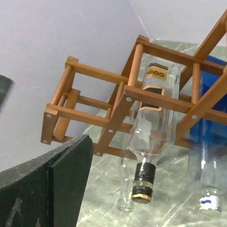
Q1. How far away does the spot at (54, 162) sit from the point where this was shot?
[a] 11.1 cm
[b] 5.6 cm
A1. [a]

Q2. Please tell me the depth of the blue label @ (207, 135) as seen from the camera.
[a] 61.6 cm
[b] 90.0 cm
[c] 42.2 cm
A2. [c]

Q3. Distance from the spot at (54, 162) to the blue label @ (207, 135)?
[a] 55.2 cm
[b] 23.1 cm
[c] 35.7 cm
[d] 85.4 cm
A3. [c]

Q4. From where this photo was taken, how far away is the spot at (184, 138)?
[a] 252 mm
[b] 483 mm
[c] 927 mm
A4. [b]

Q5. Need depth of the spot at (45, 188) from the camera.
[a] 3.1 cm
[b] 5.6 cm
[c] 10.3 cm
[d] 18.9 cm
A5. [c]

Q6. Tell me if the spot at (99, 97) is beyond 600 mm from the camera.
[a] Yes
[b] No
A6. [a]

